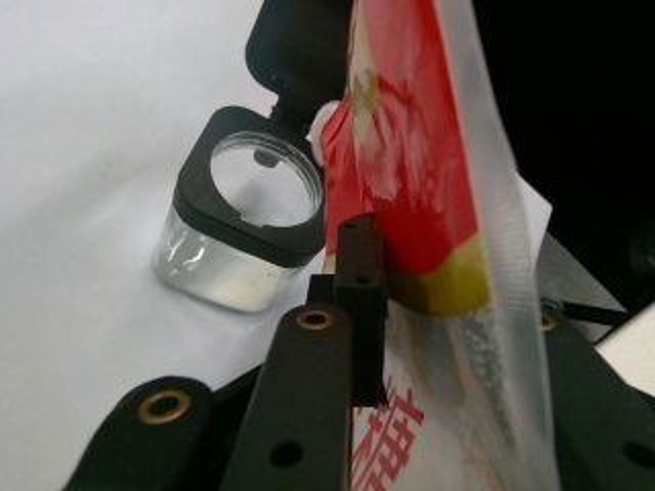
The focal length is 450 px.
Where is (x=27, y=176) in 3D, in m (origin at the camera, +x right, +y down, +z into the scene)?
(-0.163, -0.038, 0.251)

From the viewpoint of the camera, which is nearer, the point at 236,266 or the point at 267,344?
the point at 236,266

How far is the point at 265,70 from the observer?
0.740 feet

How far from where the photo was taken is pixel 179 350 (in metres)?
0.242

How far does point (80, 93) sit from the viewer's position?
0.291m

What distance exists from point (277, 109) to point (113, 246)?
118mm

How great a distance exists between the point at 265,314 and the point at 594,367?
226 mm

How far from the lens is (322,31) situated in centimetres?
20.8

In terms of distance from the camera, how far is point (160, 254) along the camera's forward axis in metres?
0.247

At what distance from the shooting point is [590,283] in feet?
4.663

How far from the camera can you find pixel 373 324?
8.3 cm

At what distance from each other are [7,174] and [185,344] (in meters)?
0.132

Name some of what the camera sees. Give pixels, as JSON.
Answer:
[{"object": "bag", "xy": [410, 154]}]

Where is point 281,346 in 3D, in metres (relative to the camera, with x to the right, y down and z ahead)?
(-0.007, 0.016, 0.070)

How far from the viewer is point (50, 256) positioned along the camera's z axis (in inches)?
9.30

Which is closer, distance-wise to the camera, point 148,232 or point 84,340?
point 84,340

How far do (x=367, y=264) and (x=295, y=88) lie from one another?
0.169 metres

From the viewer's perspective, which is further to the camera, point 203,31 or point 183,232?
point 203,31
